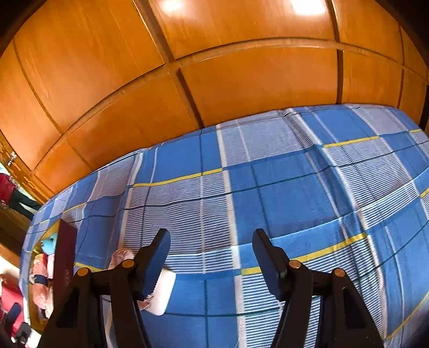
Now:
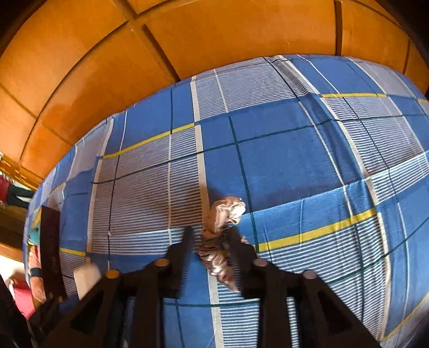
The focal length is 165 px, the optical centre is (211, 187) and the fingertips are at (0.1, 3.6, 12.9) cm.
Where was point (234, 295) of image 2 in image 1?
[257, 304]
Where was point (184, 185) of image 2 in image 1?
[215, 219]
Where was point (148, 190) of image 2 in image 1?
[181, 220]
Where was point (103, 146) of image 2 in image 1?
[133, 176]
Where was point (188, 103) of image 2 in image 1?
[215, 150]
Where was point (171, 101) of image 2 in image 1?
[200, 146]
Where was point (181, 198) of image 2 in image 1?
[212, 228]
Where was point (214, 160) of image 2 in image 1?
[240, 200]
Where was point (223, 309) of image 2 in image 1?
[248, 317]
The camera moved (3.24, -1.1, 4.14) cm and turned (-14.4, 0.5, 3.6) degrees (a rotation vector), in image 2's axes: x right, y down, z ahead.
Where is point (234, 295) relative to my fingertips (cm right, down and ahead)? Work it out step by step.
In image 1: (257, 304)
Lens distortion: too large to triangulate
Estimated depth ≈ 11.5 cm
Right of the camera ≈ 1.9 cm
Down from the camera ≈ 9.0 cm
Offset = (right, down, depth) − fingertips = (1.9, 9.0, 11.5) − (0.1, 3.6, 12.9) = (1.8, 5.4, -1.4) cm
Would closing now pinch that exact spot? no
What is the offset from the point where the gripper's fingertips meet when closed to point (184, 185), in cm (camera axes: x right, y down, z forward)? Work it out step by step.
In image 1: (215, 219)
Lens distortion: small
Without the rotation = (215, 219) rotated by (14.4, -0.5, -3.6) degrees = (214, 177)
Disparity in x = 214 − 184 = 30 px
Pixels from centre = 214 − 211 = 3 px
Depth = (focal length × move right − pixels from centre × move ahead) ÷ disparity = (165 × 3.24 − 3 × 4.14) ÷ 30 = (534.6 − 12.42) ÷ 30 = 522.18 ÷ 30 = 17.4 cm
Right of the camera = (x − centre x) × depth ÷ focal length = (184 − 211) × 17.4 ÷ 165 = -2.8 cm
Down from the camera = (y − centre y) × depth ÷ focal length = (185 − 187) × 17.4 ÷ 165 = -0.2 cm
Offset = (right, down, depth) − fingertips = (-2.8, -0.2, 17.4) − (0.1, 3.6, 12.9) = (-2.9, -3.8, 4.5) cm
Would closing now pinch that exact spot? no
